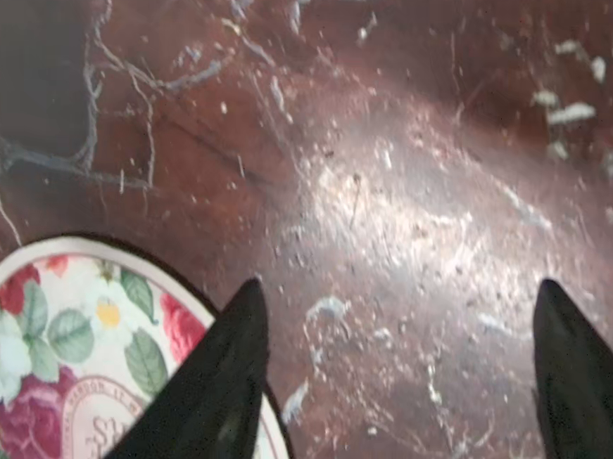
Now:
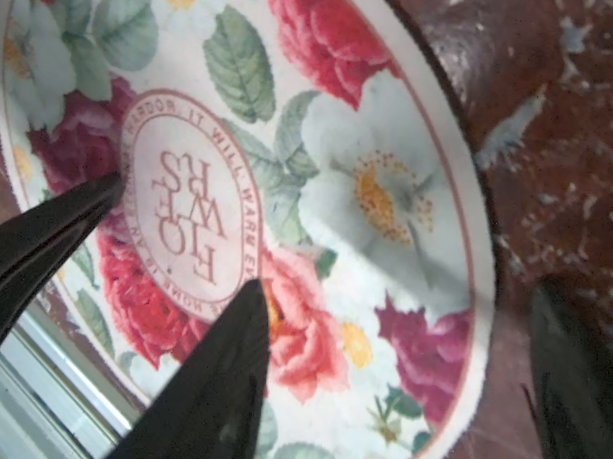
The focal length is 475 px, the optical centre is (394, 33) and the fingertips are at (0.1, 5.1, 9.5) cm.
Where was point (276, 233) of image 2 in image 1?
out of view
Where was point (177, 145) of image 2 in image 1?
[105, 412]
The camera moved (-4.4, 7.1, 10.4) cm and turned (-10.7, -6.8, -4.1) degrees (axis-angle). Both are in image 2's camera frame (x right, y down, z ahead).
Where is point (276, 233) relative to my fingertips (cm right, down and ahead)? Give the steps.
Match in image 1: out of view, so can't triangulate
Depth by eye ≈ 12.3 cm
Right of the camera ≈ -3.1 cm
Down from the camera ≈ 4.8 cm
From the fingertips = (right, down, depth) - fingertips = (-3.1, 4.8, 12.3) - (0.1, 5.1, 9.5) = (-3.2, -0.3, 2.8) cm
Between the fingers? no
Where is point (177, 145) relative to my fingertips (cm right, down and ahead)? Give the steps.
Match in image 1: (105, 412)
Lens distortion: small, but non-square pixels can throw off triangulation
Depth by eye ≈ 13.2 cm
Right of the camera ≈ -6.0 cm
Down from the camera ≈ 2.9 cm
From the fingertips = (right, down, depth) - fingertips = (-6.0, 2.9, 13.2) - (0.1, 5.1, 9.5) = (-6.1, -2.2, 3.7) cm
Between the fingers? no
